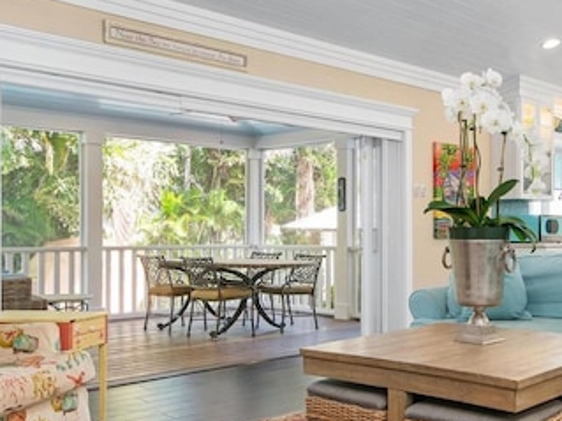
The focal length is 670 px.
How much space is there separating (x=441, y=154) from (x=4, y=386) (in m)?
4.45

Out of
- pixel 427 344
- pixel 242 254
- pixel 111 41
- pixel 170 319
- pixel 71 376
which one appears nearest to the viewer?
pixel 427 344

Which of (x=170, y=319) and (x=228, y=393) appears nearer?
(x=228, y=393)

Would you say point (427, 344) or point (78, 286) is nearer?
point (427, 344)

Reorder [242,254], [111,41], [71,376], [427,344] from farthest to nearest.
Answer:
[242,254] > [111,41] > [71,376] > [427,344]

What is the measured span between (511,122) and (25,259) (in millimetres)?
6543

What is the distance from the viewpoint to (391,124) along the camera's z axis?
5.85 meters

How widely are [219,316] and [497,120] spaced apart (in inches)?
202

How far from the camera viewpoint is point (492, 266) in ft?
8.21

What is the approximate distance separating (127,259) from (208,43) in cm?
467

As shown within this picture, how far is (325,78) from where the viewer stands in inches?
211

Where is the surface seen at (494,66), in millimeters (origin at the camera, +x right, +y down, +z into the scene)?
(2036, -1384, 6243)

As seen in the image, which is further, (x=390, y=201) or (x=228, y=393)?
(x=390, y=201)

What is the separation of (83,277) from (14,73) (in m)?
4.55

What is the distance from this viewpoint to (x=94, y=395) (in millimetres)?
4419

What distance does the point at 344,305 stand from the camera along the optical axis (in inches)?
318

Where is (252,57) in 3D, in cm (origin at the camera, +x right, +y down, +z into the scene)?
(-19, -109, 491)

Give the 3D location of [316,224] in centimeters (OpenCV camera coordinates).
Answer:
(50, 19, 920)

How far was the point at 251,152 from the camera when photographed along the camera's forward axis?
9.64 m

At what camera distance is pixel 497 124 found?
8.13ft

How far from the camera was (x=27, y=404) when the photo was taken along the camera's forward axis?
9.70ft

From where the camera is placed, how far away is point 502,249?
2519 millimetres

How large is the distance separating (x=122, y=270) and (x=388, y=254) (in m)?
3.85
